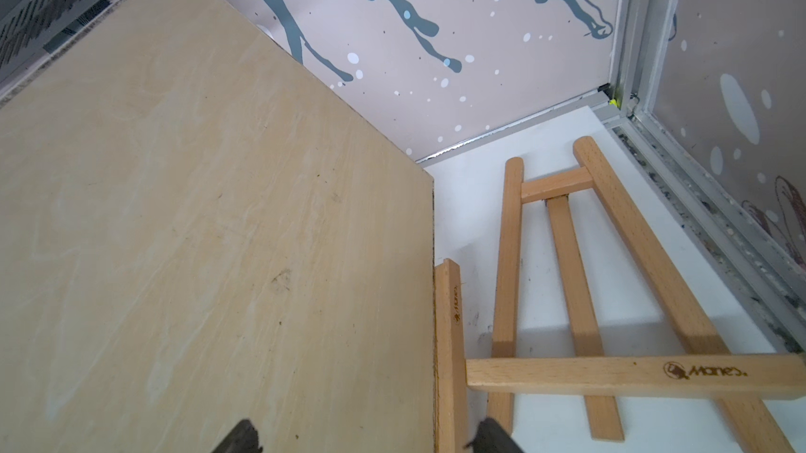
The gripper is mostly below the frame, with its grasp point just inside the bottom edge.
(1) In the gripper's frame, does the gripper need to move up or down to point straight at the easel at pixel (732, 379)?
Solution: down
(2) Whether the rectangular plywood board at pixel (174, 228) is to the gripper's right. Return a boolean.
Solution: false
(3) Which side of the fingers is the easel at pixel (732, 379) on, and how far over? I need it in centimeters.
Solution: 22.3 cm to the right
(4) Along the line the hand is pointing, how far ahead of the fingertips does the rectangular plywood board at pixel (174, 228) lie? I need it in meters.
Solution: around 0.096 m
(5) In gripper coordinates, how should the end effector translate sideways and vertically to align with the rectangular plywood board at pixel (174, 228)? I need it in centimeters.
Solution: 10.5 cm to the left / 2.3 cm up
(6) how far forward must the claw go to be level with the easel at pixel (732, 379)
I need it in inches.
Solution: around 3.2 in
